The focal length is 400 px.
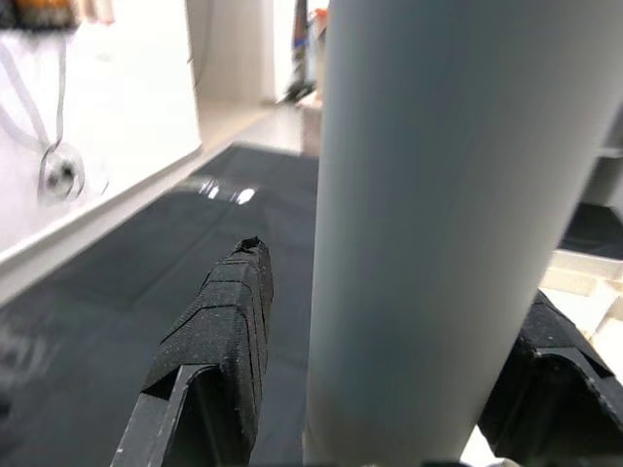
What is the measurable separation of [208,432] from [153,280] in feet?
1.858

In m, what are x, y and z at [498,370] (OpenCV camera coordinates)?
(0.031, 0.023, 0.065)

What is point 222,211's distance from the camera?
766 mm

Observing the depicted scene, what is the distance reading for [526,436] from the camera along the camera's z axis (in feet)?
0.214

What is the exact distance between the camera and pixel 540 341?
0.063 metres

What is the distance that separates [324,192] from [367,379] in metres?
0.032

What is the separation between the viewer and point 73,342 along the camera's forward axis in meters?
0.476

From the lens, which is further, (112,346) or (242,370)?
(112,346)

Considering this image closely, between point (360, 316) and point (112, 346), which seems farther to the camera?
point (112, 346)

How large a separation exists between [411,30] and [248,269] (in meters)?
0.055

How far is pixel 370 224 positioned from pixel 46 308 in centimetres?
59.3

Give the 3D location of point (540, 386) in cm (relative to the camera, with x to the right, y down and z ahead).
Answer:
(3.6, 2.5, 6.2)

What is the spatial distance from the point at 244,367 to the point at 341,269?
0.025 meters

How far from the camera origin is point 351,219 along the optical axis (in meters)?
0.059

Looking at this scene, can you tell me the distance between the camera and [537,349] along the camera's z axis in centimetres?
6.2

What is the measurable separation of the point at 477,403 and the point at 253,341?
4.1 cm

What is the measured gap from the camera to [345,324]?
0.213ft

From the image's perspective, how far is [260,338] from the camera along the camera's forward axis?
82 mm

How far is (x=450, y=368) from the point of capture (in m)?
0.061

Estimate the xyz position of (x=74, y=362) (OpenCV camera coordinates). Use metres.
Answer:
(-0.270, 0.151, 0.451)

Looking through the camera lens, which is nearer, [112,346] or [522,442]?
[522,442]
